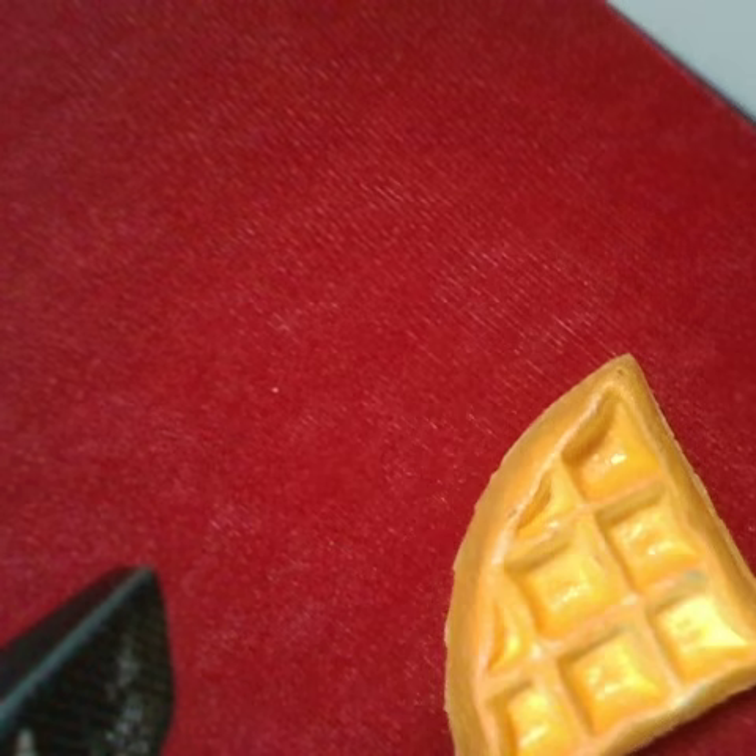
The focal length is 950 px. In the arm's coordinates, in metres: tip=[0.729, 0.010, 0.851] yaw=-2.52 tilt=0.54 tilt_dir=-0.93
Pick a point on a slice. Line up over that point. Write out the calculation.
Slice: pixel (610, 615)
Spot straight below the gripper: (525, 585)
Gap right in the picture ~ 0.019 m
Gap up in the picture ~ -0.008 m
Picture right, in the arm's axes = (cos(yaw), sin(yaw)) = (cos(-2.52), sin(-2.52)) = (-0.813, -0.582)
Picture up, in the arm's axes = (-sin(yaw), cos(yaw)) = (0.582, -0.813)
Move = gap right * picture right + gap up * picture up = 0.019 * (-0.813, -0.582) + (-0.008) * (0.582, -0.813) = (-0.020, -0.005) m
Target = tip + move = (0.729, 0.010) + (-0.020, -0.005) = (0.709, 0.005) m
Length of the move = sqrt((-0.020)**2 + (-0.005)**2) = 0.021 m
Lined up before moving (within 0.02 m)? 0.021 >= 0.02, so no
